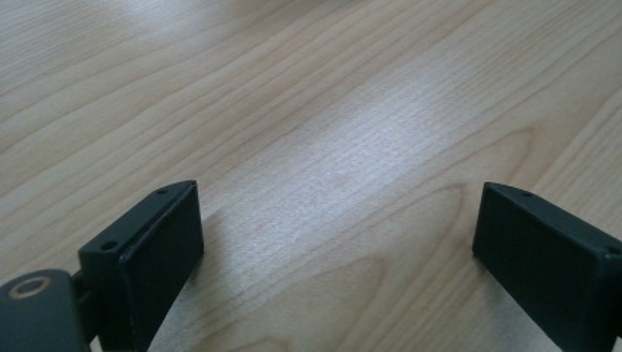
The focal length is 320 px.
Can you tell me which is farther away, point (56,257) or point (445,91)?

point (445,91)

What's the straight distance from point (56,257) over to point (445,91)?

about 14.9 centimetres

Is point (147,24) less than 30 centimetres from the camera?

yes

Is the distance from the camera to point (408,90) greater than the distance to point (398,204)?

yes

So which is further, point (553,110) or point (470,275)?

point (553,110)

